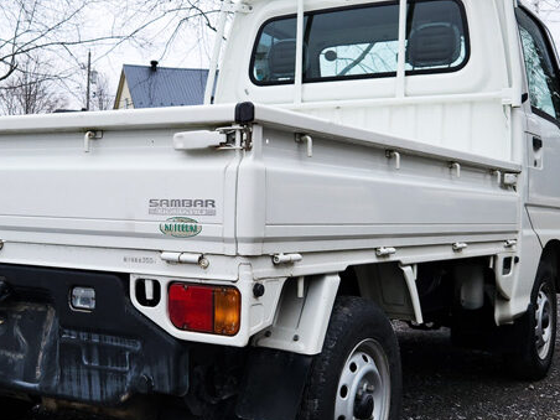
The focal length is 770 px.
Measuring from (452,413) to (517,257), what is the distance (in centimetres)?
97

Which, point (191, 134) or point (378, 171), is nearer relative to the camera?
point (191, 134)

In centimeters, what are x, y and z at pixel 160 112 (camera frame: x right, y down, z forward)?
(-38, -31, 244)

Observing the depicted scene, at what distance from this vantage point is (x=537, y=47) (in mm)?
5194

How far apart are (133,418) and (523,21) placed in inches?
142

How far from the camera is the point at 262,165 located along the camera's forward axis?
7.63 ft

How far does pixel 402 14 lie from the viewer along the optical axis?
15.3 ft

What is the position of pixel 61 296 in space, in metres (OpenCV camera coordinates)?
(-0.75, 0.30, 2.58)

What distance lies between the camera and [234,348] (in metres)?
2.68

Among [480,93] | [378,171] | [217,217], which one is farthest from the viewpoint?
[480,93]

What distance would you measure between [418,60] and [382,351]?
2214 millimetres

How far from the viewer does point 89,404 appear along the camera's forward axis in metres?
2.56

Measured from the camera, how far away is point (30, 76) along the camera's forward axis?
15180 mm

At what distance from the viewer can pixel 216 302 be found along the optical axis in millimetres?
2359

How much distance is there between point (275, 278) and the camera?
246cm

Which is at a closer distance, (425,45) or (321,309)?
(321,309)

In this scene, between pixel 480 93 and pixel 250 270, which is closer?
pixel 250 270

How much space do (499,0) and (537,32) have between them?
82cm

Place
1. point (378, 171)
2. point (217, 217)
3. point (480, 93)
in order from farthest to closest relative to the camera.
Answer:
1. point (480, 93)
2. point (378, 171)
3. point (217, 217)

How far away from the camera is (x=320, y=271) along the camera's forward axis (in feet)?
8.72

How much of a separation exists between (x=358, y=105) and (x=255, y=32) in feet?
3.16

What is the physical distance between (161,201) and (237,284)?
0.37 m

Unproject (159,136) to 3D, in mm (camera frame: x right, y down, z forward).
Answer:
(-397, -240, 2494)
